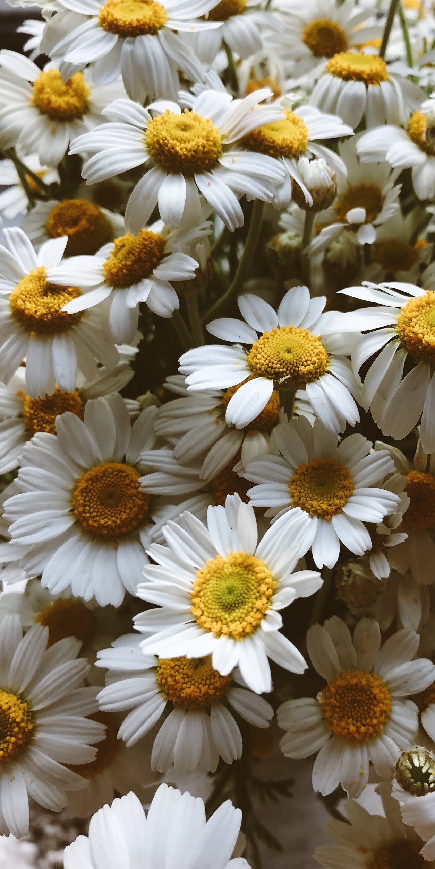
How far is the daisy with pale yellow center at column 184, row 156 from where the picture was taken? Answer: 19 centimeters
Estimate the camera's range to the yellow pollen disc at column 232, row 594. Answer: 17 centimeters
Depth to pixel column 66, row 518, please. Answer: 20 centimeters
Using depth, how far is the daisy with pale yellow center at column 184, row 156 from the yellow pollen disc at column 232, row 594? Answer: 8 centimeters
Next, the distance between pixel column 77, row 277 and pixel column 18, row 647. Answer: 7 centimeters
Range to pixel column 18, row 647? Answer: 19 centimeters
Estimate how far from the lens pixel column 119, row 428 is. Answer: 20 centimeters
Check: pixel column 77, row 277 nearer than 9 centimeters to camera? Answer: No
